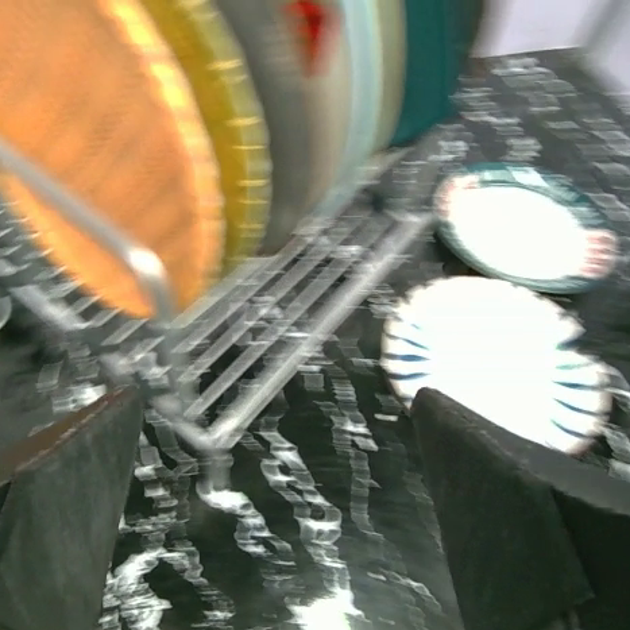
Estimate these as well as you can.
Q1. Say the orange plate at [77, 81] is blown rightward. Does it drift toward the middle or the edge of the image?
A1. The middle

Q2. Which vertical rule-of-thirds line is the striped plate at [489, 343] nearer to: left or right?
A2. Right

